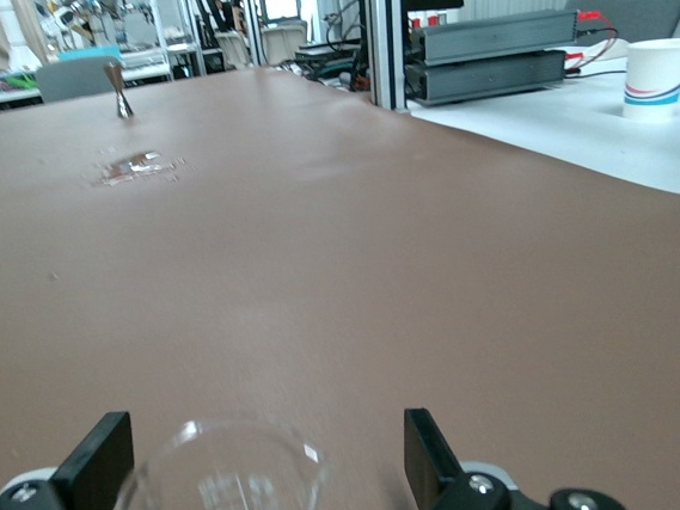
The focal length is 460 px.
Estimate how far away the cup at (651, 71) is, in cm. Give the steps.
Real size ≈ 9.2 cm
Opposite edges: (651, 41), (651, 121)
Size in the image = 121 − 41 = 80 px
Distance = focal length × real size / size in the image = 460 × 9.2 / 80 = 52.9 cm
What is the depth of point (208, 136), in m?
0.766
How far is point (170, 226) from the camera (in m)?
0.436
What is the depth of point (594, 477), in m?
0.167
